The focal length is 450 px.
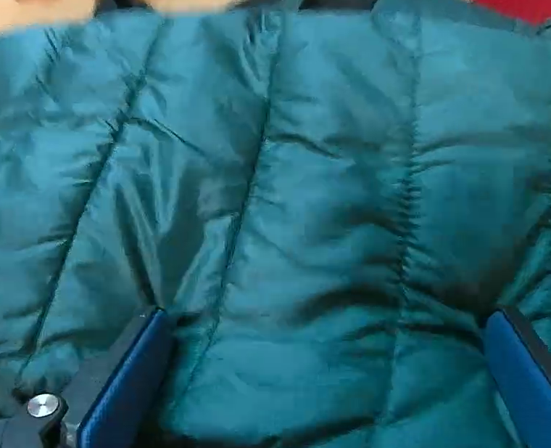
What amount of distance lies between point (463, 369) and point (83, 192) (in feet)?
0.404

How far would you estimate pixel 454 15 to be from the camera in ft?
0.591

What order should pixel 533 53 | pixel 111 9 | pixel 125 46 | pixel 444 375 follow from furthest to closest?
pixel 111 9 → pixel 125 46 → pixel 533 53 → pixel 444 375

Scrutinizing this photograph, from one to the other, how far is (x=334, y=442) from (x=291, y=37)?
0.125 meters

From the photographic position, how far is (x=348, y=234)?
11.5cm

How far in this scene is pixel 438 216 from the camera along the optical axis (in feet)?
0.374

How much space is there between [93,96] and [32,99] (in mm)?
33

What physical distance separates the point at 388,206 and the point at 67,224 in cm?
9.8

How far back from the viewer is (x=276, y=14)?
0.506ft

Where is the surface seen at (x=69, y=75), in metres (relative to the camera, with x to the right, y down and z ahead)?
(-0.082, -0.056, 0.156)

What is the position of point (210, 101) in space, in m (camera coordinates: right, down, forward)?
(-0.021, -0.038, 0.135)

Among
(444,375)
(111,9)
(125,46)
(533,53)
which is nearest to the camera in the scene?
(444,375)

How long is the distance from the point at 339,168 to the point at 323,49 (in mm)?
46

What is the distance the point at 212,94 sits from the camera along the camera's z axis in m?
0.136

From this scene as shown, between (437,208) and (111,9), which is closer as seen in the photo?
(437,208)

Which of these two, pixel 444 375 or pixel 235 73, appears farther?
pixel 235 73

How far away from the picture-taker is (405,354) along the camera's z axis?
0.348 feet

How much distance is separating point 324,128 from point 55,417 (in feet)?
0.330

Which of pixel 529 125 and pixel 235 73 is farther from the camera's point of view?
pixel 235 73

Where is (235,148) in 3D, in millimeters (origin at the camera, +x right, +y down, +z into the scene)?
(-12, -22, 129)

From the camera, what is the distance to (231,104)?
134 millimetres

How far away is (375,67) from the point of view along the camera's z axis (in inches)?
5.24

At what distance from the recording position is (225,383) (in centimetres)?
10.8
